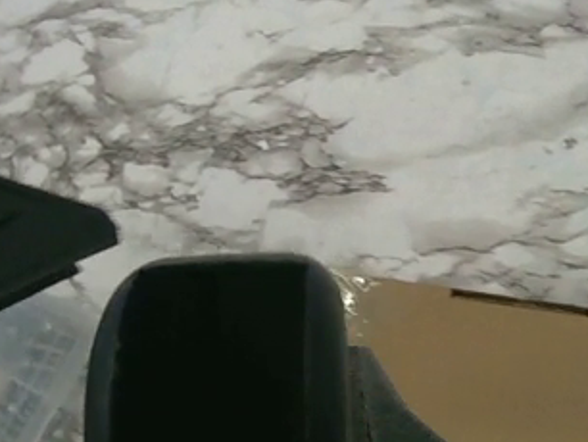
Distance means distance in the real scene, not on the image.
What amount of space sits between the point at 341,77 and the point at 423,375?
0.233m

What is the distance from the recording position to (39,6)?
2.035 ft

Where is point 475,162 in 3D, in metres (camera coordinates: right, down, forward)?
(0.103, -0.033, 0.427)

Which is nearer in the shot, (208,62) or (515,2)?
(515,2)

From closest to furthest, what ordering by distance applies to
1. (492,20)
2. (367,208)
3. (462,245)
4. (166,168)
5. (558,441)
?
1. (558,441)
2. (462,245)
3. (367,208)
4. (492,20)
5. (166,168)

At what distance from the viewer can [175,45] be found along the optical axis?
1.803ft

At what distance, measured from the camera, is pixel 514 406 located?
298 millimetres

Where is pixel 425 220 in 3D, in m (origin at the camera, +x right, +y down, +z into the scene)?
(0.074, 0.000, 0.421)

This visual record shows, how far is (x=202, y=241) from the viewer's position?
18.31 inches

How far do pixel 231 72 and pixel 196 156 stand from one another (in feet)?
0.218

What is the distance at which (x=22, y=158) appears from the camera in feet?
1.805

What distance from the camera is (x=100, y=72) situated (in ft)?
1.846

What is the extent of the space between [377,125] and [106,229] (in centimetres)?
22.4

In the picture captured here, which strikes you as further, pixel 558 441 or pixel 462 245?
pixel 462 245

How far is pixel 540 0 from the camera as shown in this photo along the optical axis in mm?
462

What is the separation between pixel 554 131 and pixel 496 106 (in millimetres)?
38

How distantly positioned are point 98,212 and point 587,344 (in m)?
0.199

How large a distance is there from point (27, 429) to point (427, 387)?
25.4 centimetres

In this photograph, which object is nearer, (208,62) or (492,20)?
(492,20)

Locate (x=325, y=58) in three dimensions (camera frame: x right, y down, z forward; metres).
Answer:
(0.021, -0.105, 0.497)

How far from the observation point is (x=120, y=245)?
485mm

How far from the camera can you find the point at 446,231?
1.356 ft

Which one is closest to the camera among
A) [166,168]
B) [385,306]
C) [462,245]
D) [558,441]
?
[558,441]
